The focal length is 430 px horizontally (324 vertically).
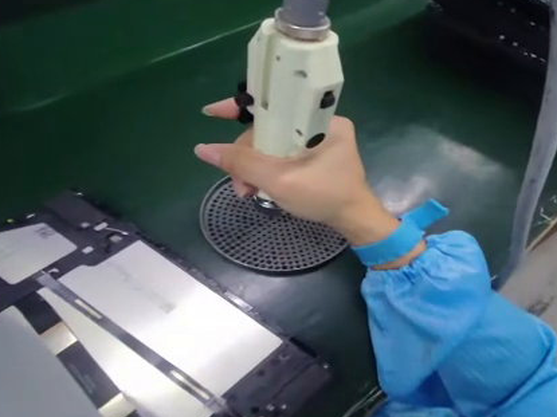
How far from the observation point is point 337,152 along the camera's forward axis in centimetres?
24.4

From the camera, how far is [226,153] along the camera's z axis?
9.92 inches

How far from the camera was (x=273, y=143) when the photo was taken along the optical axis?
0.232 m

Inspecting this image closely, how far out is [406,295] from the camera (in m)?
0.262

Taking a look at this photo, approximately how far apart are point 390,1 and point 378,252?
1.324 feet

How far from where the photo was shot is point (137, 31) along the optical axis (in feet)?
1.423

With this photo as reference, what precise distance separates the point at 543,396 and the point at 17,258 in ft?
1.126

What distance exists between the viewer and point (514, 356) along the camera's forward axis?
24.8 centimetres

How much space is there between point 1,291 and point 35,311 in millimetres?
26

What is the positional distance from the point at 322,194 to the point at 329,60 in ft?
0.329

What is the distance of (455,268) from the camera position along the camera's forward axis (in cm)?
25.0

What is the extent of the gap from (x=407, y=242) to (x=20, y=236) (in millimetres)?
247

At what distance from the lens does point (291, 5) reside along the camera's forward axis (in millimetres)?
156

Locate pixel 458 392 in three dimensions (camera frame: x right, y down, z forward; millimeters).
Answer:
(123, 171, 277)

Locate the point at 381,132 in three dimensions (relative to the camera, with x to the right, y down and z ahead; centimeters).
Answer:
(9.8, -9.7, 39.7)

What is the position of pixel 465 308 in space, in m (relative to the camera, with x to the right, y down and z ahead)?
(0.114, 0.083, 0.245)

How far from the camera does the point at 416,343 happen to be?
0.262m
